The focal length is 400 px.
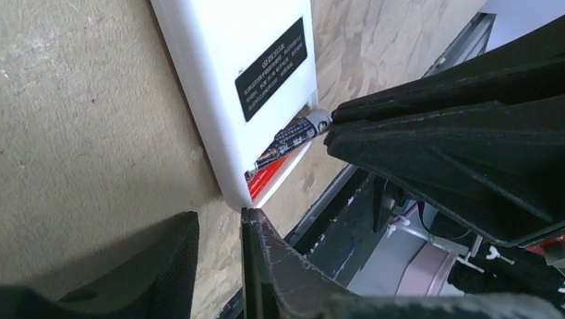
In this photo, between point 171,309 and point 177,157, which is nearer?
point 171,309

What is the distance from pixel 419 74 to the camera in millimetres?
369

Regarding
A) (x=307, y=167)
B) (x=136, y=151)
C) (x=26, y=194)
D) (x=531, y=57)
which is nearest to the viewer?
(x=26, y=194)

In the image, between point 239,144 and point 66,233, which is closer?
point 66,233

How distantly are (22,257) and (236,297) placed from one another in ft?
0.44

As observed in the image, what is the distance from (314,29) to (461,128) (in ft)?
0.26

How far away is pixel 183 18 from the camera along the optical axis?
89 millimetres

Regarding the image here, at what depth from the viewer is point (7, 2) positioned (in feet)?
0.23

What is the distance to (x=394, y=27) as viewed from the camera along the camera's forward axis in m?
0.27

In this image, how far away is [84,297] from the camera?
69 millimetres

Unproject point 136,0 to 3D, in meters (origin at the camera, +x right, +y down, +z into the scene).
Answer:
(-0.037, -0.040, 0.095)

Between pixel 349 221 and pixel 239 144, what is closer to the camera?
pixel 239 144

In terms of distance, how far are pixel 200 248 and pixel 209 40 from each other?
3.69 inches

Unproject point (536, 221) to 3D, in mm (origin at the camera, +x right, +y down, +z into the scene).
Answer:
(91, 22, 151)

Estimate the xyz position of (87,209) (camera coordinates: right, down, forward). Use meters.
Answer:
(-0.054, 0.014, 0.105)

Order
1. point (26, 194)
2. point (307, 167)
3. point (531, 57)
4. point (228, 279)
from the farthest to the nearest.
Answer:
point (307, 167)
point (228, 279)
point (531, 57)
point (26, 194)

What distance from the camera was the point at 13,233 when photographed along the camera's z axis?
0.09 metres

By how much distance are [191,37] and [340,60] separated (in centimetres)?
13.3

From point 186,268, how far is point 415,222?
568mm

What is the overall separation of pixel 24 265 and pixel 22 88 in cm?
4.5

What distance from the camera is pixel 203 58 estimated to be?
0.321ft

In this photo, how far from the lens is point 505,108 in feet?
0.42

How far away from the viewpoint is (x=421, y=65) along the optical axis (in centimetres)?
36.3
